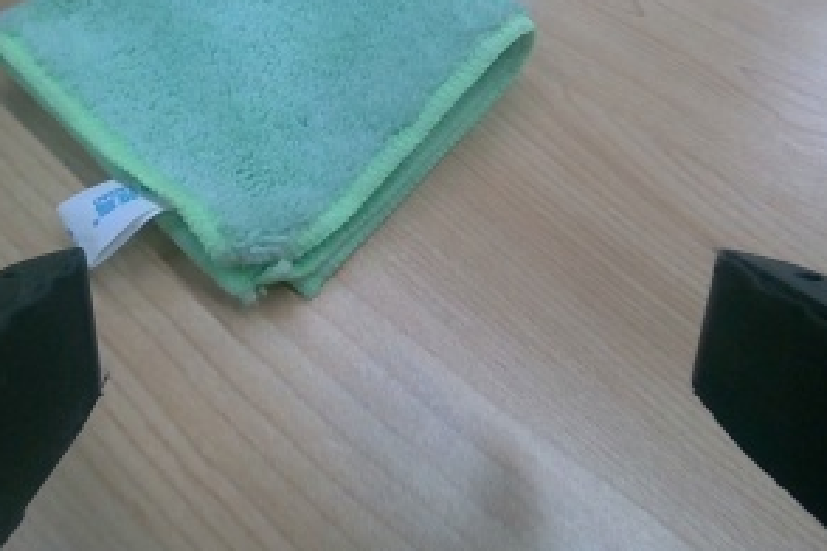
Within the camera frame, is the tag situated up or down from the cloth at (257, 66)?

down

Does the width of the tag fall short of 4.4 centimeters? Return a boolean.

True

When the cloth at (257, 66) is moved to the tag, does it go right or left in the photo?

left

